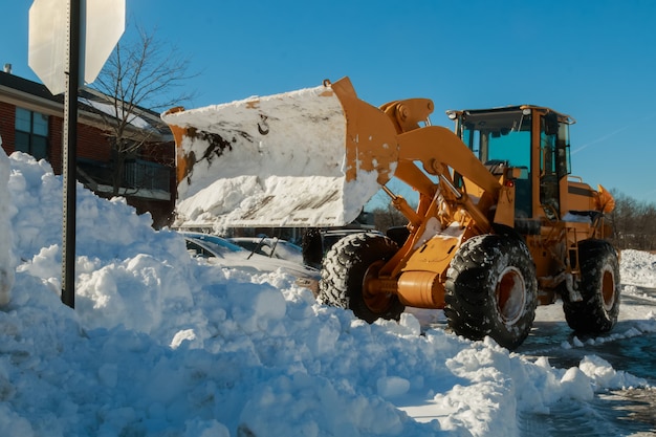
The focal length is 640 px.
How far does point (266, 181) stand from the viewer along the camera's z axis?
6.84 metres

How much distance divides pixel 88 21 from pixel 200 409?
2.29 meters

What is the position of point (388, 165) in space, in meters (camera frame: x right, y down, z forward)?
(0.59, -0.53, 6.32)

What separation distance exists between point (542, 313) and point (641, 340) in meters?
2.62

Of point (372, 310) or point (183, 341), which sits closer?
point (183, 341)

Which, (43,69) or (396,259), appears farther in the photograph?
(396,259)

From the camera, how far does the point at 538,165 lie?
845 centimetres

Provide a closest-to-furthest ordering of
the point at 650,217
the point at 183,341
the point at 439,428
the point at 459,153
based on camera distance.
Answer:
the point at 439,428 < the point at 183,341 < the point at 459,153 < the point at 650,217

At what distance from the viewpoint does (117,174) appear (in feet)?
54.6

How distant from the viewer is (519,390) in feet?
16.1

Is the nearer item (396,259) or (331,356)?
(331,356)

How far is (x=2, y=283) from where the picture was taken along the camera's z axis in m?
3.34

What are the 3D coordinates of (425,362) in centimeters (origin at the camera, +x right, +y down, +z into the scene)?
(78, 114, 509)

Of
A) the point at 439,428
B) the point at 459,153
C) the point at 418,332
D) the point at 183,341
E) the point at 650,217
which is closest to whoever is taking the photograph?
the point at 439,428

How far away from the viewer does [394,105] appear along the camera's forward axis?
23.1ft

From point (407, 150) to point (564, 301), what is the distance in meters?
3.61

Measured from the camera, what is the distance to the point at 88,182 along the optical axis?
20.6 meters

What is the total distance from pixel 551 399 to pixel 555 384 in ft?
0.64

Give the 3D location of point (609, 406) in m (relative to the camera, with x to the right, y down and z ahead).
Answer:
(2.18, 1.46, 4.97)

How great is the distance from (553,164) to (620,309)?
168 inches

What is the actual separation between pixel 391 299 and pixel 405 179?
1.67m

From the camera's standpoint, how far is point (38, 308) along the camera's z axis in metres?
3.44

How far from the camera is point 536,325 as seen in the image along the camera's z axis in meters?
9.83
